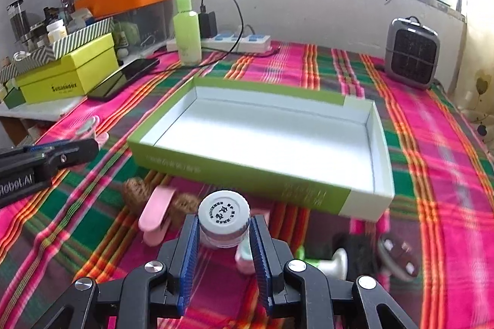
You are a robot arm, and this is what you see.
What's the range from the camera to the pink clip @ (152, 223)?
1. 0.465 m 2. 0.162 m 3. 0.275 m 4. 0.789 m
2.

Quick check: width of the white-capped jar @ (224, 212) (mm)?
25 mm.

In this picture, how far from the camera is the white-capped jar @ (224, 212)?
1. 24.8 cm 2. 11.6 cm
2.

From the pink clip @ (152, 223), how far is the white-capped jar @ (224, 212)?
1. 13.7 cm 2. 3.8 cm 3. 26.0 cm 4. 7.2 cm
4.

